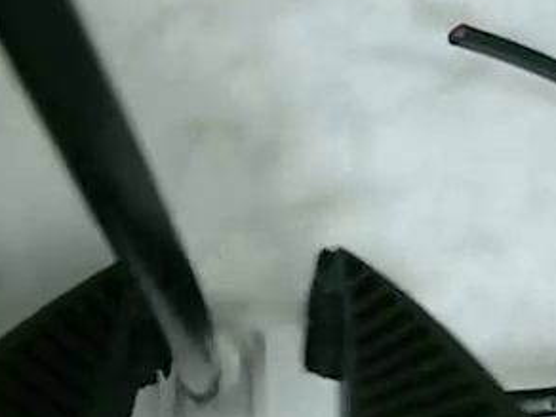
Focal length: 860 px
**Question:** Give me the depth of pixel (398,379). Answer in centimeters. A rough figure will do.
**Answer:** It's roughly 10 centimeters from the lens.

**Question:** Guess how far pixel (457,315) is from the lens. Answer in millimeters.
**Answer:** Roughly 158 millimeters.

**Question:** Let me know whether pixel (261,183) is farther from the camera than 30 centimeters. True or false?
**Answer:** false

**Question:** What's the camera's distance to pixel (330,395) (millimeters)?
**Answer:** Pixel (330,395) sits about 151 millimeters away.

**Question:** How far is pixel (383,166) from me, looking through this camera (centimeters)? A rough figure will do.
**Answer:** It's about 16 centimeters away.

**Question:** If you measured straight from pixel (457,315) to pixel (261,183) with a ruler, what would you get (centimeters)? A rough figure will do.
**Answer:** Somewhere around 4 centimeters.

